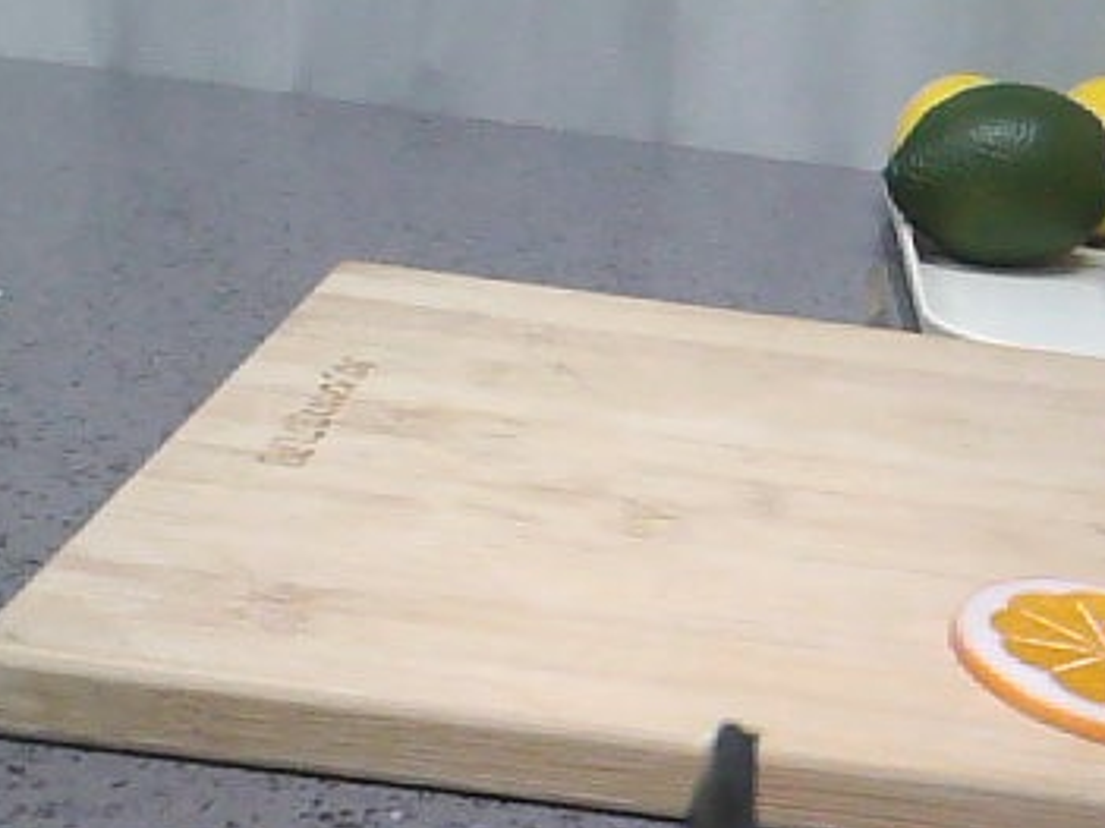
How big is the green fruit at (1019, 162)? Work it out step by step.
True size ≈ 7.2 cm
Opposite edges: (938, 244), (1079, 104)
Size in the image = √((1079 - 938)² + (244 - 104)²) = 199 px
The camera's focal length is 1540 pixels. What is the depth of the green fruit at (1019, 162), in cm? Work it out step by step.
Depth = focal length · true size / size in the image = 1540 · 7.2 / 199 = 55.7 cm
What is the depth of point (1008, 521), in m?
0.345
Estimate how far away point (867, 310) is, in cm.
54.3
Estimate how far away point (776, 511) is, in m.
0.336
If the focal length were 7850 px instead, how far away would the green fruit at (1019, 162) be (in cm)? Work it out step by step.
Depth = focal length · true size / size in the image = 7850 · 7.2 / 199 = 284.0 cm
